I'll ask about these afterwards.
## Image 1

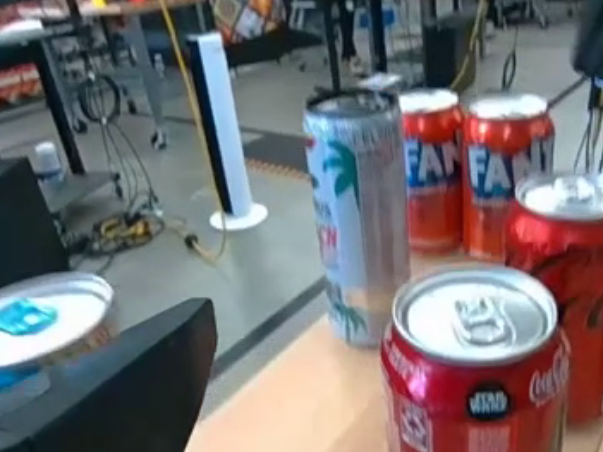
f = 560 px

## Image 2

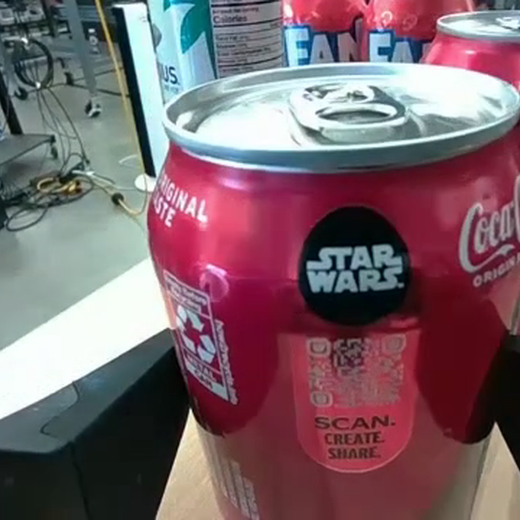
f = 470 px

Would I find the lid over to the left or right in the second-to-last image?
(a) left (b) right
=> (b)
